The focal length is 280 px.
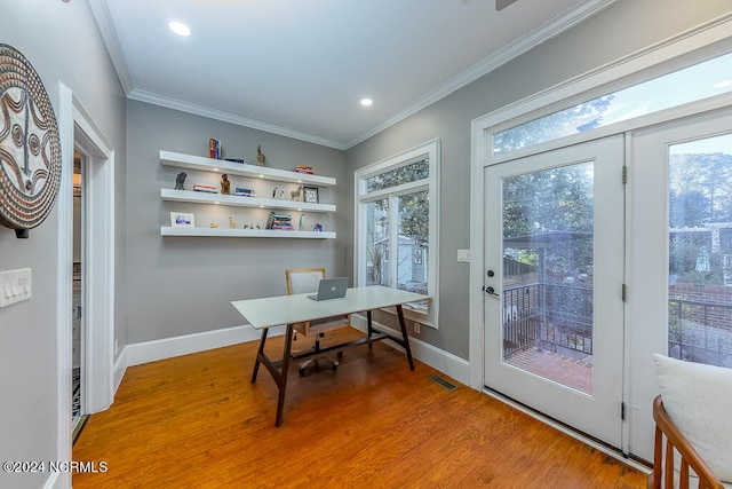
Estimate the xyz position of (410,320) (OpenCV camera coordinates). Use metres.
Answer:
(0.51, 0.88, 3.22)

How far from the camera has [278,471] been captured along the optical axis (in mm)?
1601

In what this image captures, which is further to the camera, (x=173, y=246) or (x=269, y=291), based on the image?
(x=269, y=291)

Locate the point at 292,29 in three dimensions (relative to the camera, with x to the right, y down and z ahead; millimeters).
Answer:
(-551, -1605, 2059)

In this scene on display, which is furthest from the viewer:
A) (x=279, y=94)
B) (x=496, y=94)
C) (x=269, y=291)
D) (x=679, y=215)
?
(x=269, y=291)

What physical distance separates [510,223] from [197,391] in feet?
10.0

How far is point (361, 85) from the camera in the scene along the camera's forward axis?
2775mm

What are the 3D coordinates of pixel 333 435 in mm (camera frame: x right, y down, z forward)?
(-225, 1316, 1900)

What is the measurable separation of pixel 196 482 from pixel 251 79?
3151 mm

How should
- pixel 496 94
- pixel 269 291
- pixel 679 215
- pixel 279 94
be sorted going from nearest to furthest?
pixel 679 215, pixel 496 94, pixel 279 94, pixel 269 291

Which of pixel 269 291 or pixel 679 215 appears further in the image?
pixel 269 291

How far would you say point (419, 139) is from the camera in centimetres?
313

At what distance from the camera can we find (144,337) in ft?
9.74

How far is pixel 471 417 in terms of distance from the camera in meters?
2.11

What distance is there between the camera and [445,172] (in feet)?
9.27

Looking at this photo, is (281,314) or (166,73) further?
(166,73)

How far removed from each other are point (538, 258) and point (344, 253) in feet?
9.39

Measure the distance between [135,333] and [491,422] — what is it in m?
3.50

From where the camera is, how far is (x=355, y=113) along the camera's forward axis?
3402mm

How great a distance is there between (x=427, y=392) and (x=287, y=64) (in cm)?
317

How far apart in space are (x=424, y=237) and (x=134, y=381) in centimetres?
318

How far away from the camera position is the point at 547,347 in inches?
82.0

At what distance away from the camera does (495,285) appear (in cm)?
237
